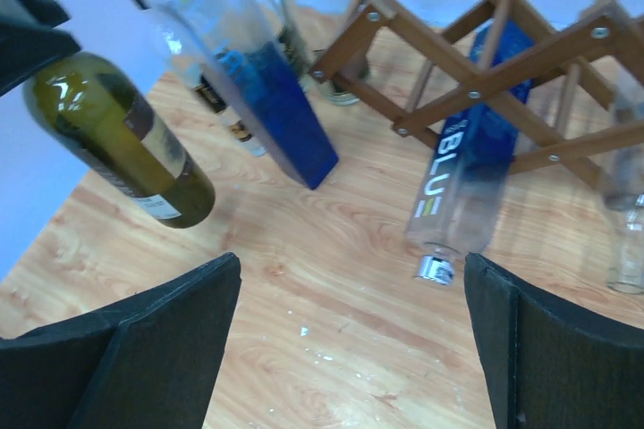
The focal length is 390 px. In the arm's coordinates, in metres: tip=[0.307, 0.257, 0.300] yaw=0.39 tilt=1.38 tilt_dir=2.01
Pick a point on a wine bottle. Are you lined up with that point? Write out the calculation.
Wine bottle: at (87, 105)
Where the gripper would land if lowered straight down: (424, 363)
Error right in the image ≈ -0.211 m
Error up in the image ≈ 0.149 m
Image right, in the arm's axes = (cos(yaw), sin(yaw)) = (cos(0.39), sin(0.39)) = (0.925, 0.380)
Image up, in the arm's axes = (-sin(yaw), cos(yaw)) = (-0.380, 0.925)
Move = error right × image right + error up × image up = -0.211 × (0.925, 0.380) + 0.149 × (-0.380, 0.925) = (-0.252, 0.058) m
Target = tip + move = (0.307, 0.257) + (-0.252, 0.058) = (0.055, 0.315) m
Distance to move = √((-0.252)² + 0.058²) = 0.259 m
Lined up (within 0.02 m)? 0.259 ≥ 0.02, so no
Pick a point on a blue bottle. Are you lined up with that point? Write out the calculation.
Blue bottle: at (218, 36)
Where the gripper would land if lowered straight down: (424, 363)
Error right in the image ≈ -0.121 m
Error up in the image ≈ 0.212 m
Image right, in the arm's axes = (cos(yaw), sin(yaw)) = (cos(0.39), sin(0.39)) = (0.925, 0.380)
Image up, in the arm's axes = (-sin(yaw), cos(yaw)) = (-0.380, 0.925)
Move = error right × image right + error up × image up = -0.121 × (0.925, 0.380) + 0.212 × (-0.380, 0.925) = (-0.192, 0.150) m
Target = tip + move = (0.307, 0.257) + (-0.192, 0.150) = (0.115, 0.407) m
Distance to move = √((-0.192)² + 0.150²) = 0.244 m
Lined up (within 0.02 m)? 0.244 ≥ 0.02, so no
